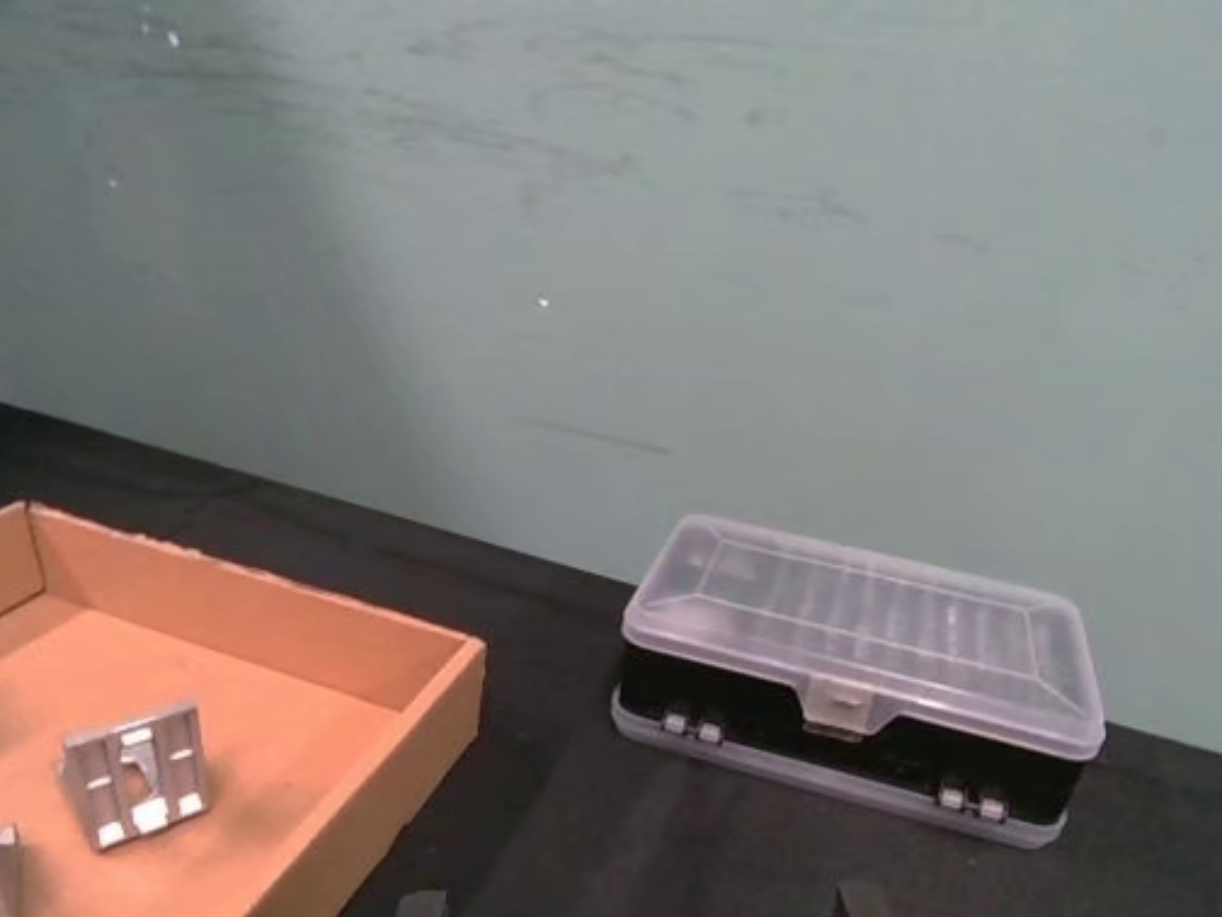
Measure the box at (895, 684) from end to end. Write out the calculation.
Physical size: about 15.2 cm
Endpoints: (627, 618), (1102, 736)
Apparent size = sqrt((1102 - 627)^2 + (736 - 618)^2) = 489 px
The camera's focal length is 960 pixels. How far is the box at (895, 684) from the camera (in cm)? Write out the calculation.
Depth = focal length * physical size / apparent size = 960 * 15.2 / 489 = 29.8 cm
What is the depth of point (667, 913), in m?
0.28
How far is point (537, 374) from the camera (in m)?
0.72
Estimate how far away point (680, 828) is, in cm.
30.9
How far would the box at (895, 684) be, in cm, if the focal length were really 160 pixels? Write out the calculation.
Depth = focal length * physical size / apparent size = 160 * 15.2 / 489 = 5.0 cm
